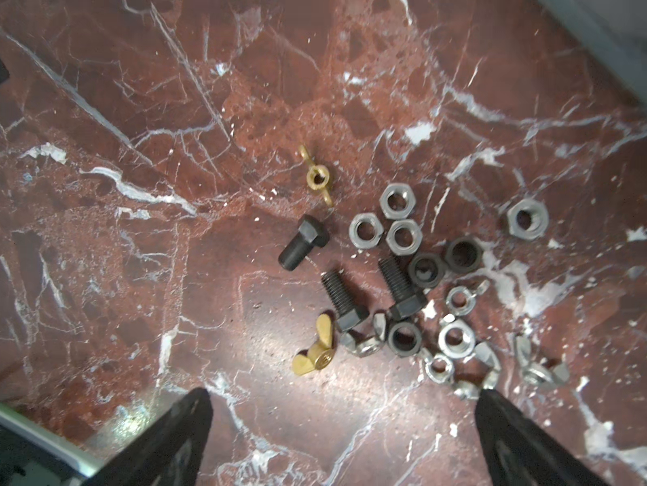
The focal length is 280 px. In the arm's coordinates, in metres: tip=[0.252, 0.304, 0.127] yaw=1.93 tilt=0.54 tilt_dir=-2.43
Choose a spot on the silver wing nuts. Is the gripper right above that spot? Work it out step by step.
Silver wing nuts: pixel (541, 373)
Where the gripper would land: (369, 321)
Error right in the image ≈ 0.112 m
Error up in the image ≈ -0.024 m
Image right, in the arm's axes = (cos(yaw), sin(yaw)) = (cos(1.93), sin(1.93)) = (-0.352, 0.936)
Image up, in the arm's axes = (-sin(yaw), cos(yaw)) = (-0.936, -0.352)
Move = error right × image right + error up × image up = 0.112 × (-0.352, 0.936) + (-0.024) × (-0.936, -0.352) = (-0.017, 0.113) m
Goal = tip + move = (0.252, 0.304) + (-0.017, 0.113) = (0.235, 0.417) m
Length of the move = √((-0.017)² + 0.113²) = 0.114 m
Lined up (within 0.02 m)? 0.114 ≥ 0.02, so no
